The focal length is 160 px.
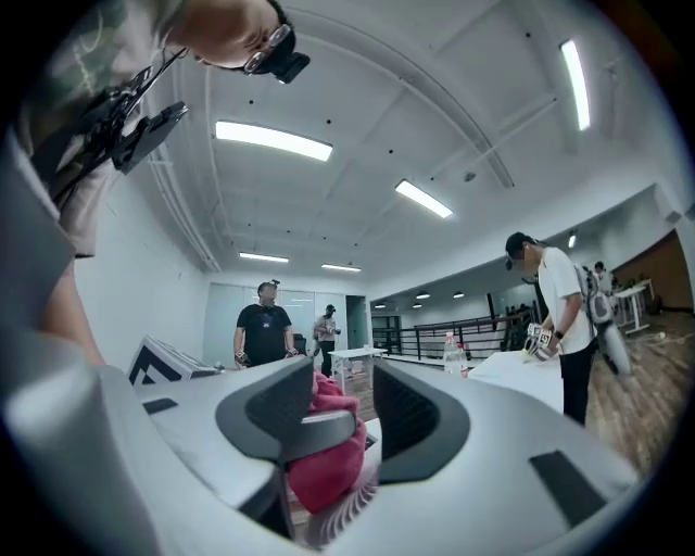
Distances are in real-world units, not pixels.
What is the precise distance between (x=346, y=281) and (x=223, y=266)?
13.040 feet

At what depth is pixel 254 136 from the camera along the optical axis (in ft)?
3.769

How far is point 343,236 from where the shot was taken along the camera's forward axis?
177.34 inches

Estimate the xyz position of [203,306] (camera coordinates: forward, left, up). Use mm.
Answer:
(3590, 3881, -867)

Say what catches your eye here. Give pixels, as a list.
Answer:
- cloth (326, 462)

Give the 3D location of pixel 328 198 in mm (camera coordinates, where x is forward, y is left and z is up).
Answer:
(3151, 352, 1578)

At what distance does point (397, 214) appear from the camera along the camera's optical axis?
3.624m

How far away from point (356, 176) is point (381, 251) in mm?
3102

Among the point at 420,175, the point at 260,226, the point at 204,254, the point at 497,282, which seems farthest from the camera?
the point at 497,282

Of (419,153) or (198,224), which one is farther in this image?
(198,224)

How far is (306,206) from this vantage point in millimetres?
3350

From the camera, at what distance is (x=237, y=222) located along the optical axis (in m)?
3.520

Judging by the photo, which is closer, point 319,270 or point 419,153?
point 419,153

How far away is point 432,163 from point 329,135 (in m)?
1.729

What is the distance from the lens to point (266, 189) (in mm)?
2774

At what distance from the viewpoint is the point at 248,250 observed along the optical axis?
178.26 inches

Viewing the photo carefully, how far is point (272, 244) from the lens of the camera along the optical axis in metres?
4.605

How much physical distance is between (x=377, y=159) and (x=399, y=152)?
14.16 inches
